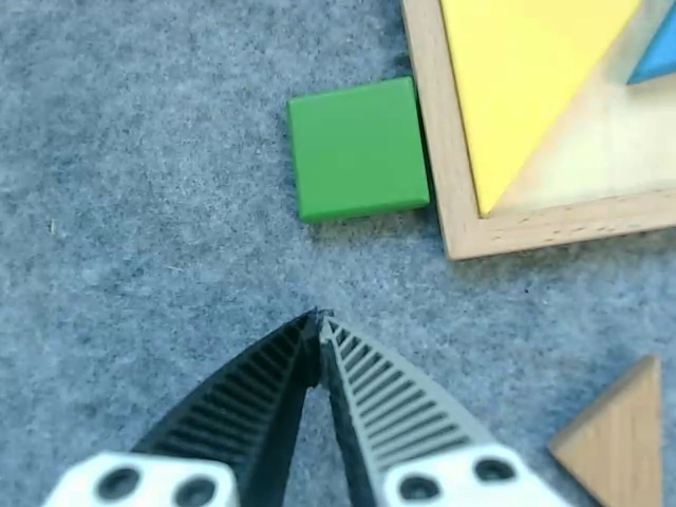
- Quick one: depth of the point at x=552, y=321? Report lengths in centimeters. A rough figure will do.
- 12cm
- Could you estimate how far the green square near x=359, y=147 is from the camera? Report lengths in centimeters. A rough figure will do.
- 12cm
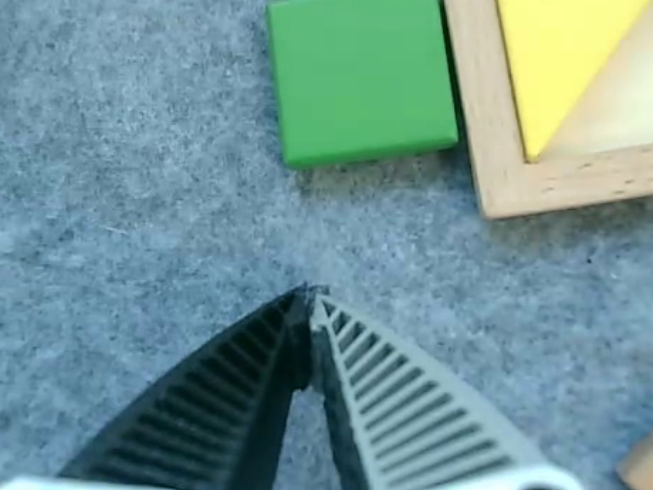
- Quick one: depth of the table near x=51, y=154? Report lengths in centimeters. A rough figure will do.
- 14cm
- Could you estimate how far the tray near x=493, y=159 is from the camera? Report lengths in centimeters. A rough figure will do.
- 12cm
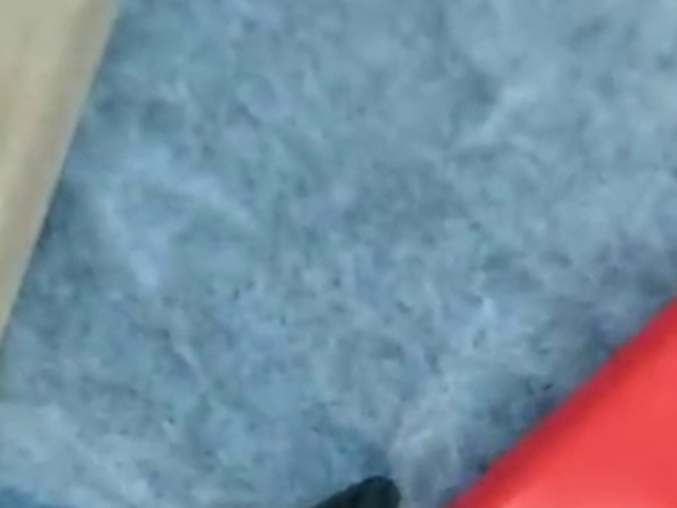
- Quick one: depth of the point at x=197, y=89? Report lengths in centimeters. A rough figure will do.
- 10cm
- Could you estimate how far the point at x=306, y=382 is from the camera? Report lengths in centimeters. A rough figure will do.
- 11cm
